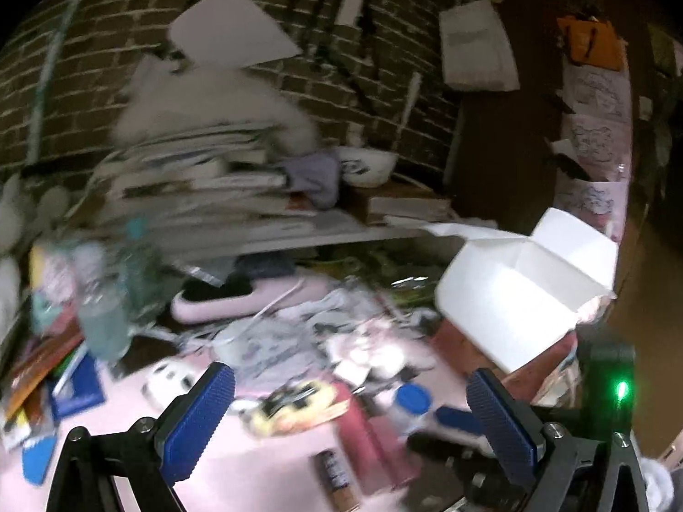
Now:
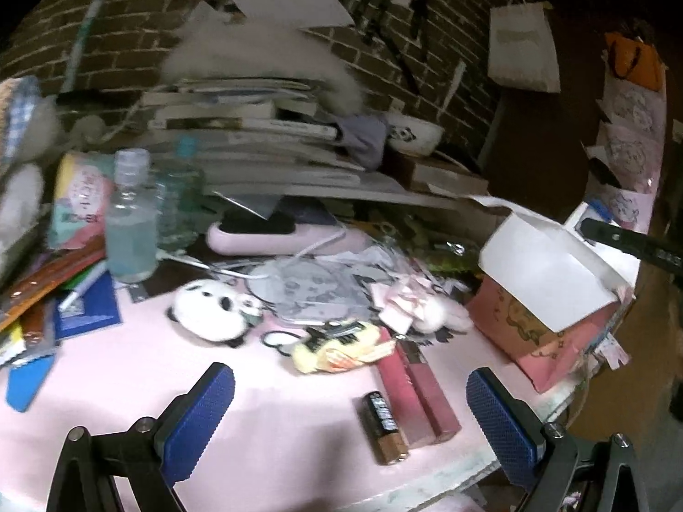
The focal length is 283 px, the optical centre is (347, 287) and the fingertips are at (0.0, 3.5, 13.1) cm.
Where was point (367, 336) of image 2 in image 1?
[320, 398]
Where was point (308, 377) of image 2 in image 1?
[268, 440]
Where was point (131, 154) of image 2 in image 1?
[87, 251]
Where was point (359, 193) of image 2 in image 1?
[312, 239]
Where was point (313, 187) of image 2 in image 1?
[266, 243]
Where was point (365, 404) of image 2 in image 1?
[318, 463]
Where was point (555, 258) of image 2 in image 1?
[513, 286]
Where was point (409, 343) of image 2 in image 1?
[365, 397]
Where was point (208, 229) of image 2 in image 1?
[172, 300]
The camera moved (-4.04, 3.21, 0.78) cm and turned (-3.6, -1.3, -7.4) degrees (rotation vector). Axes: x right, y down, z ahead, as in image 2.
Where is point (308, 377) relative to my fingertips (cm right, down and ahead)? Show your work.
Same point in image 1: (268, 440)
Lens distortion: too large to triangulate
Depth by eye ≈ 17.9 cm
Right of the camera ≈ -2.5 cm
Down from the camera ≈ 6.0 cm
From the fingertips = (right, down, depth) - fingertips = (-2.5, 6.0, 17.9) - (0.0, 3.5, 13.1) = (-2.5, 2.5, 4.8) cm
Between the fingers? no
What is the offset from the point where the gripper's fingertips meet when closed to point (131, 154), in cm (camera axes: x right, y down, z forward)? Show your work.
Same point in image 1: (87, 251)
Lens distortion: too large to triangulate
Depth by eye ≈ 14.1 cm
Right of the camera ≈ -15.4 cm
Down from the camera ≈ -9.5 cm
From the fingertips = (right, down, depth) - fingertips = (-15.4, -9.5, 14.1) - (0.0, 3.5, 13.1) = (-15.4, -13.0, 1.0) cm
Between the fingers? no
